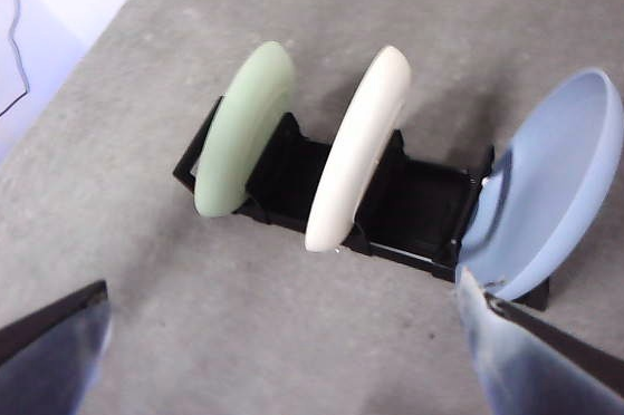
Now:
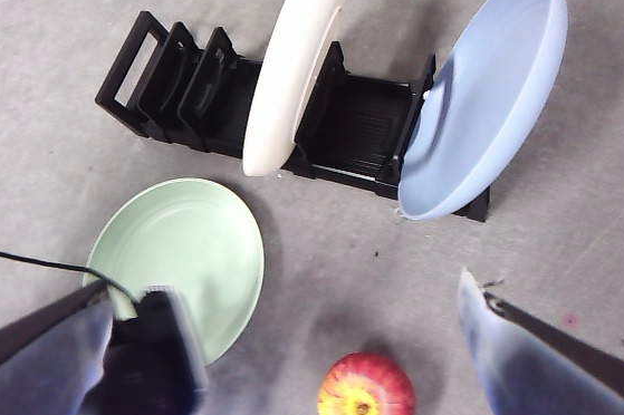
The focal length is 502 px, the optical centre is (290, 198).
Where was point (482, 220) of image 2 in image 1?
[542, 309]
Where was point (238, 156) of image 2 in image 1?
[299, 230]
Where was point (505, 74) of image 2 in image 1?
[563, 167]
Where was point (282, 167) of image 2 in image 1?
[341, 244]
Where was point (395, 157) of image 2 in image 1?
[453, 241]
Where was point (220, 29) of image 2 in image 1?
[289, 114]
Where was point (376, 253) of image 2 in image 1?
[431, 335]
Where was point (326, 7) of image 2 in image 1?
[391, 101]
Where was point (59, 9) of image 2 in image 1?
[146, 89]
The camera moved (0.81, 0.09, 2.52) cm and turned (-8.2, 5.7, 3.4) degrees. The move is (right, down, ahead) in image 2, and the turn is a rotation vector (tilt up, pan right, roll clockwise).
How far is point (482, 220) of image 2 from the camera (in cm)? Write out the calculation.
In image 1: (542, 309)
Lens distortion: small
Corrected for the turn = (542, 309) rotated by (8.2, -5.7, -3.4) degrees = (482, 220)
Shift in x = 482 - 482 = 0 px, too small to triangulate
Depth: about 43.6 cm
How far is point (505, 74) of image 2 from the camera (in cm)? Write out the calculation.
In image 1: (563, 167)
Lens distortion: small
Corrected for the turn = (563, 167) rotated by (8.2, -5.7, -3.4) degrees = (502, 83)
Shift in y = 83 - 74 = 9 px, too small to triangulate
Depth: about 37.7 cm
